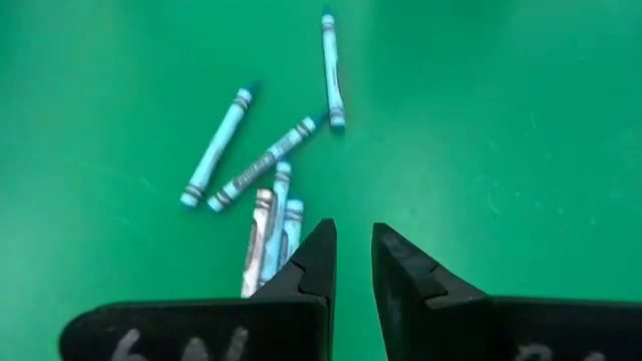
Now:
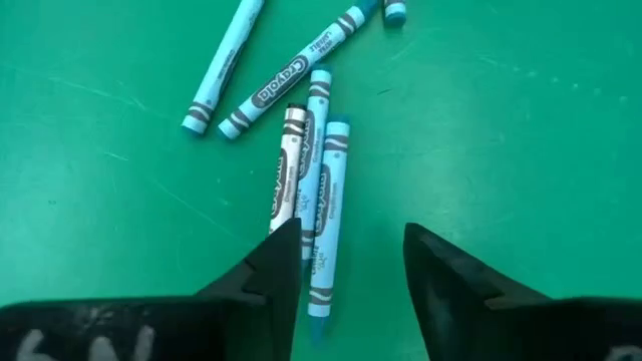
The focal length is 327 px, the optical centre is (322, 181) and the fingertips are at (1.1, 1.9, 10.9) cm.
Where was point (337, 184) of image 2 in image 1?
[293, 245]
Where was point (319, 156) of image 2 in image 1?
[281, 225]
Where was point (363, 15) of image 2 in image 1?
[314, 124]
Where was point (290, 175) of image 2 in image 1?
[259, 239]
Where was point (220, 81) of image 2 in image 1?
[209, 170]
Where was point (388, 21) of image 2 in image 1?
[333, 128]
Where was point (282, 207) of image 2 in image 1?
[252, 262]
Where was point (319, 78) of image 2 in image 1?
[282, 168]
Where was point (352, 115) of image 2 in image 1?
[306, 195]
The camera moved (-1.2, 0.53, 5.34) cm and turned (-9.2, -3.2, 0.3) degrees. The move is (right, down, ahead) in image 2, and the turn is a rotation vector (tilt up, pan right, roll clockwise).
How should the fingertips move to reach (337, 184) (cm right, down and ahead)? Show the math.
In image 1: (293, 245)
Lens distortion: small
Without the rotation = (293, 245) rotated by (9.2, 3.2, -0.3) degrees = (312, 192)
Shift in x = 312 - 337 = -25 px
Pixels from centre = 312 - 322 = -10 px
Depth = (focal length * move right - pixels from centre * move ahead) / shift = (327 * (-1.2) - (-10) * 5.34) / (-25) = (-392.4 - (-53.4)) / (-25) = -339 / (-25) = 13.6 cm
Right of the camera = (x - centre x) * depth / focal length = (337 - 322) * 13.6 / 327 = 0.6 cm
Down from the camera = (y - centre y) * depth / focal length = (184 - 181) * 13.6 / 327 = 0.1 cm
Offset = (right, down, depth) - fingertips = (0.6, 0.1, 13.6) - (1.1, 1.9, 10.9) = (-0.5, -1.8, 2.7) cm
Would the fingertips close on that exact spot? no
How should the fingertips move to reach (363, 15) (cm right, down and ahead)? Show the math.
In image 1: (314, 124)
Lens distortion: small
Without the rotation = (314, 124) rotated by (9.2, 3.2, -0.3) degrees = (332, 68)
Shift in y = 68 - 15 = 53 px
Pixels from centre = 68 - 181 = -113 px
Depth = (focal length * move down - pixels from centre * move ahead) / shift = (327 * 0.53 - (-113) * 5.34) / 53 = (173.31 - (-603.42)) / 53 = 776.73 / 53 = 14.7 cm
Right of the camera = (x - centre x) * depth / focal length = (363 - 322) * 14.7 / 327 = 1.8 cm
Down from the camera = (y - centre y) * depth / focal length = (15 - 181) * 14.7 / 327 = -7.5 cm
Offset = (right, down, depth) - fingertips = (1.8, -7.5, 14.7) - (1.1, 1.9, 10.9) = (0.7, -9.4, 3.8) cm
Would the fingertips close on that exact spot? no
